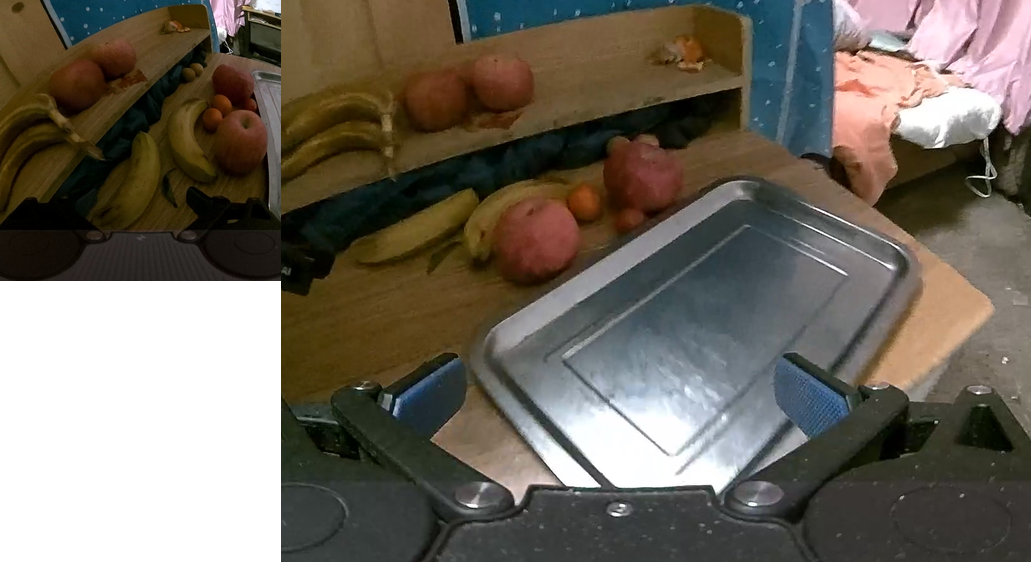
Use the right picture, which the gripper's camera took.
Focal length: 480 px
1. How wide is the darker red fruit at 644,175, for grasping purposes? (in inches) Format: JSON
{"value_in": 2.7}
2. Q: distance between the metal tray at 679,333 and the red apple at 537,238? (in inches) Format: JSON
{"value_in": 4.7}
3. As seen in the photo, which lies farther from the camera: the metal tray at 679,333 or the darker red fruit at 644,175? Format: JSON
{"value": "darker red fruit"}
